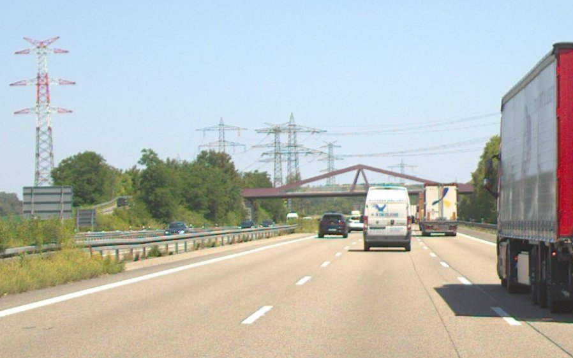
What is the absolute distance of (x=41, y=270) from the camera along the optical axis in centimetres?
4326

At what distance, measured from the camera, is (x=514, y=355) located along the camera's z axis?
23.3 metres

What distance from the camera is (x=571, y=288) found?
34.3 m

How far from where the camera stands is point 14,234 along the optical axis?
4582cm
